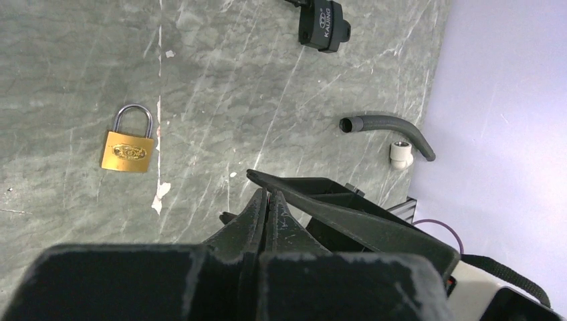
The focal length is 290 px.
Quick check: width of the white fitting? It's about 4.0 centimeters across.
Which has the larger depth value, the brass padlock or the white fitting? My answer is the white fitting.
Along whichever side is longest, how long is the brass padlock? 5.7 centimeters, roughly.
How far is the brass padlock located at (126, 155) away from the white fitting located at (400, 147)? roughly 47.9 centimeters
